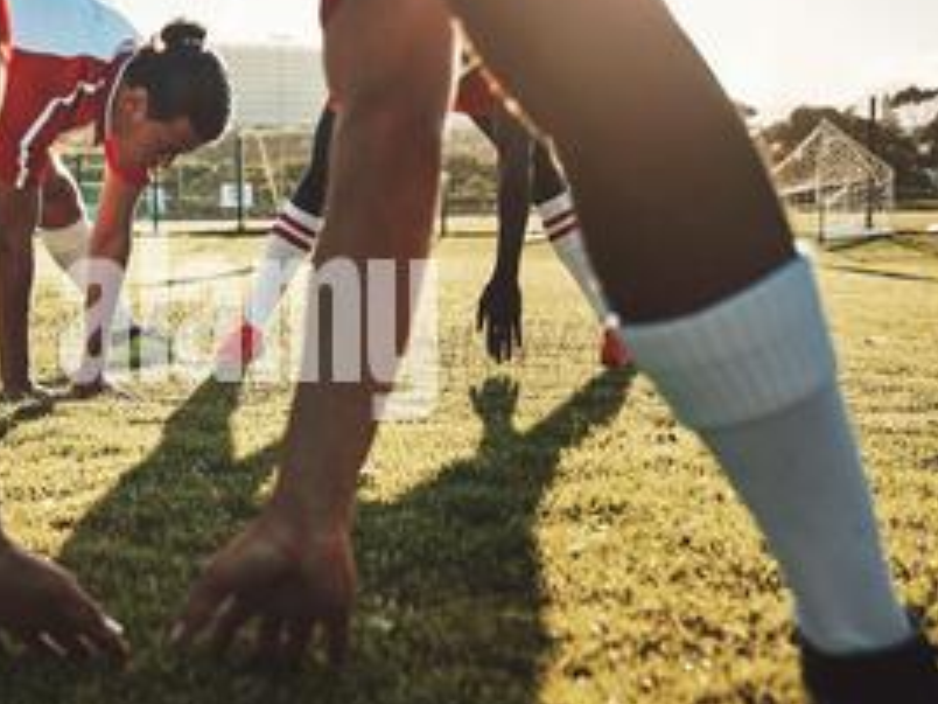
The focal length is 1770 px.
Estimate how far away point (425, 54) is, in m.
1.522
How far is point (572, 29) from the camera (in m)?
1.126
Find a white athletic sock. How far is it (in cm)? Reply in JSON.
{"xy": [785, 446], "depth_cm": 113.7}
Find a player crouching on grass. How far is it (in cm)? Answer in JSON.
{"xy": [19, 159], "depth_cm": 318.8}
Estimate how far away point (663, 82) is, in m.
1.129
